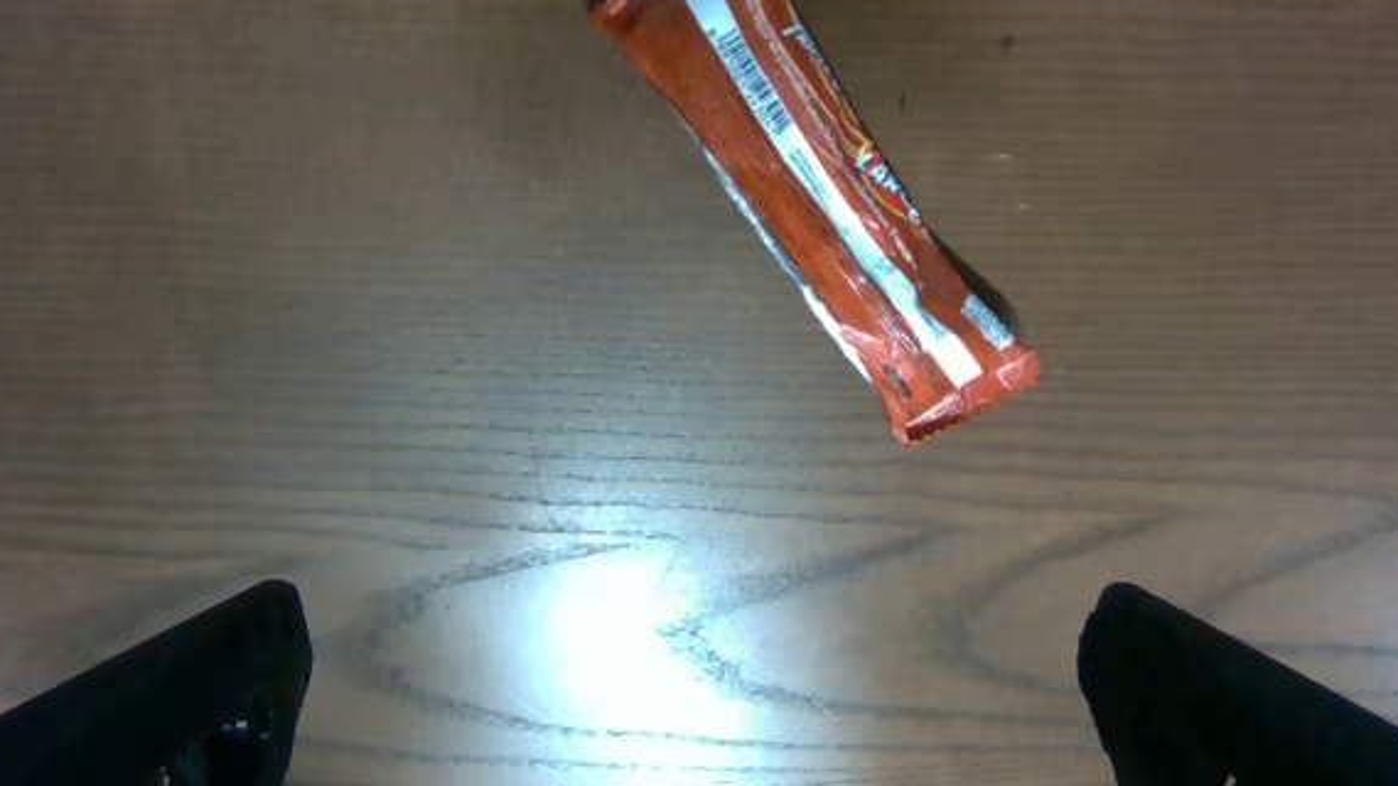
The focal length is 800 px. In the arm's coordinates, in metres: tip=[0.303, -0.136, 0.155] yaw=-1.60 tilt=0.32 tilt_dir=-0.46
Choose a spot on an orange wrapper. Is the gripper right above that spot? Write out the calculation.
Orange wrapper: at (694, 8)
Going straight down, the gripper lands at: (619, 364)
Error right in the image ≈ 0.022 m
Error up in the image ≈ 0.106 m
Image right, in the arm's axes = (cos(yaw), sin(yaw)) = (cos(-1.60), sin(-1.60)) = (-0.029, -1.000)
Image up, in the arm's axes = (-sin(yaw), cos(yaw)) = (1.000, -0.029)
Move = error right · image right + error up · image up = 0.022 · (-0.029, -1.000) + 0.106 · (1.000, -0.029) = (0.105, -0.025) m
Goal = tip + move = (0.303, -0.136) + (0.105, -0.025) = (0.408, -0.161) m
Distance to move = √(0.105² + (-0.025)²) = 0.108 m
Lined up (within 0.02 m)? 0.108 ≥ 0.02, so no
